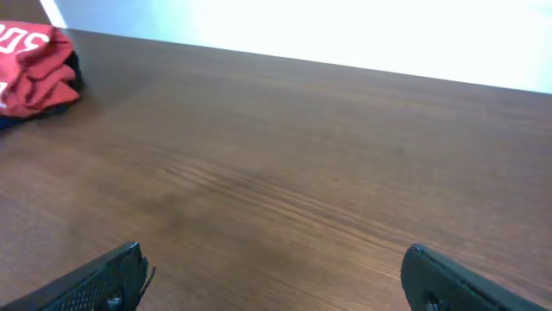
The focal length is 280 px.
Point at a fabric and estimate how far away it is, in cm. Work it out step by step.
Position in the image: (37, 76)
Endpoints: (39, 25), (39, 114)
Size in the image = 114 − 25 = 89 px
Physical size ≈ 14.9 cm
Distance from the camera = focal length × physical size / size in the image = 280 × 14.9 / 89 = 46.9 cm
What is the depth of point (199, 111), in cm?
47.8
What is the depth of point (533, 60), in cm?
46.9
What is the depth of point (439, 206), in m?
0.306
